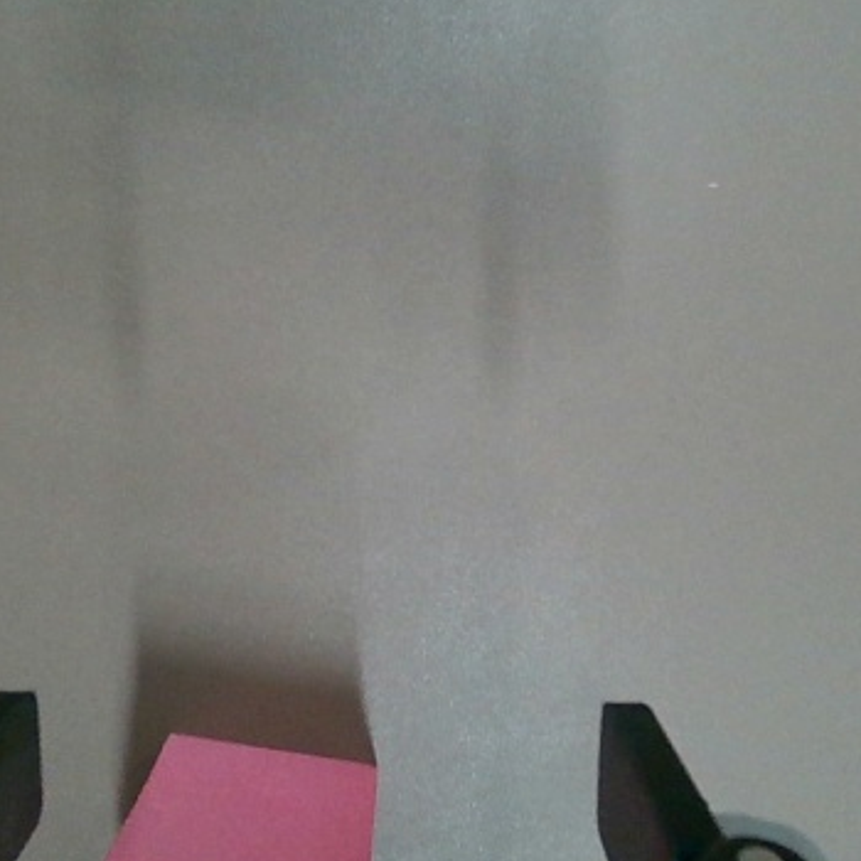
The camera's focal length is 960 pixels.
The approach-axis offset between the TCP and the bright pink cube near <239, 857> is 2.0in.
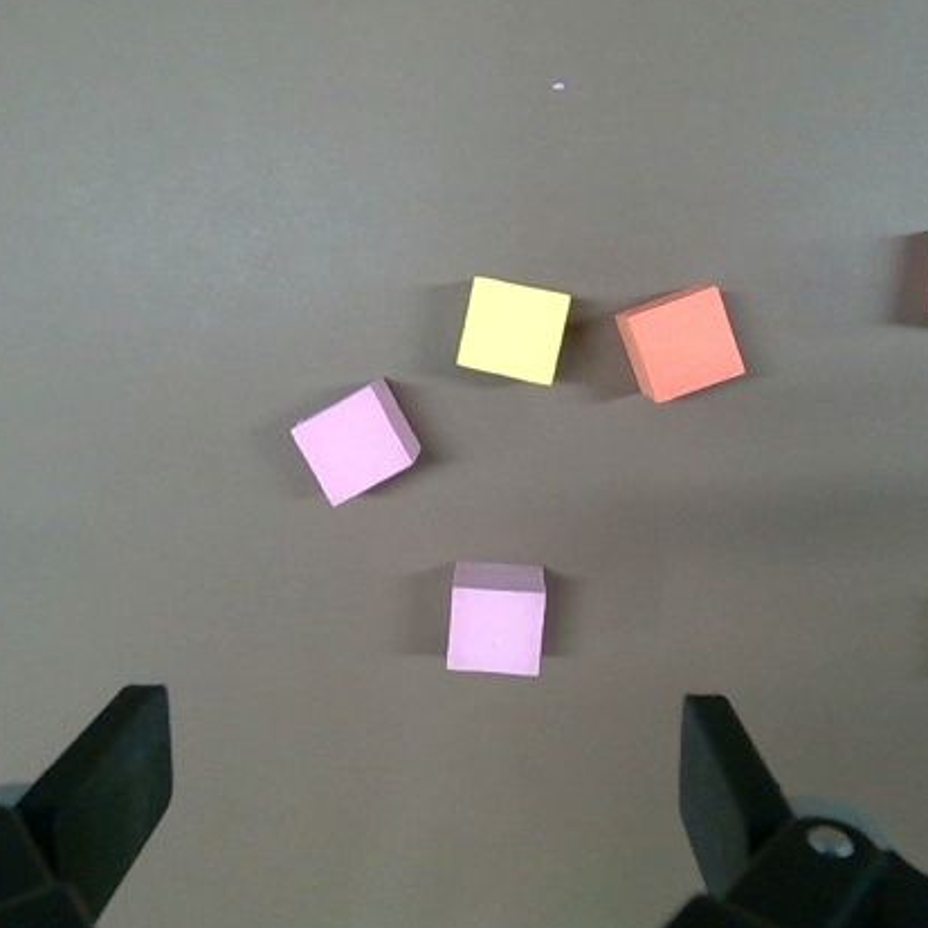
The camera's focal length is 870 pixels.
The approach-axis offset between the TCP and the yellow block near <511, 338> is 16.1in.
